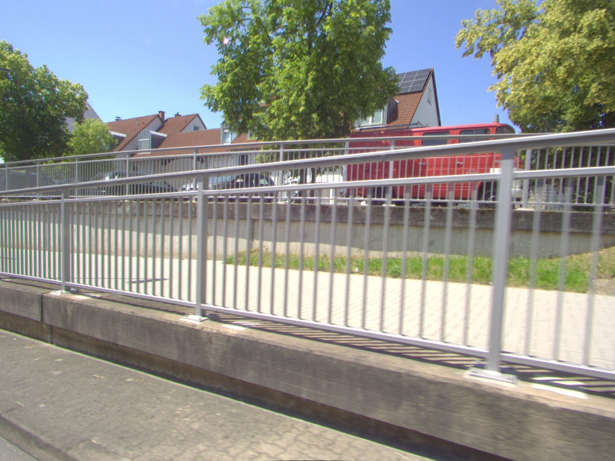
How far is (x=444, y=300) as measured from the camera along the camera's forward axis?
4508 millimetres

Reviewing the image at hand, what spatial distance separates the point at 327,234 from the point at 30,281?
5.11 metres

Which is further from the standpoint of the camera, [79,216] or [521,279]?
[521,279]

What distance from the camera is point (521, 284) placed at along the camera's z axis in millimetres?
5283

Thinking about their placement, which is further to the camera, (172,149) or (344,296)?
(172,149)

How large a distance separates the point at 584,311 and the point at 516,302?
24.9 inches

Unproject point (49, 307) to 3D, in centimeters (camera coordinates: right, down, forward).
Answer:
(-312, 90, 455)

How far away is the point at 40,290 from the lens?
15.8ft

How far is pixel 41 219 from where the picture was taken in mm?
5028

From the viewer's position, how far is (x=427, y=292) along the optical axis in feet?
16.4

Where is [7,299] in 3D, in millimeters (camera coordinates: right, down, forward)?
(-4155, 920, 5214)

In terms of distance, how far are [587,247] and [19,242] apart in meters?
8.89

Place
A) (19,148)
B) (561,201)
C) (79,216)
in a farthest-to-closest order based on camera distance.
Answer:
(19,148) > (561,201) > (79,216)

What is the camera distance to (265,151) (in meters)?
8.41

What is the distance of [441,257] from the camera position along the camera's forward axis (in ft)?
23.1

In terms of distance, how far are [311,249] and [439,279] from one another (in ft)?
9.58

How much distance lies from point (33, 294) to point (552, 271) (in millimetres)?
7174

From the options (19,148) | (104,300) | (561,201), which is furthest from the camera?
(19,148)

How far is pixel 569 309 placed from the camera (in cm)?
404

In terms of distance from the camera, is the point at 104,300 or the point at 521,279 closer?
the point at 104,300

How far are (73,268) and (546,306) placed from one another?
218 inches

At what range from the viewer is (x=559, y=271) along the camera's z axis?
18.1 ft

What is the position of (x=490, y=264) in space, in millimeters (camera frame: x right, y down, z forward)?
(3015, 536, 6207)
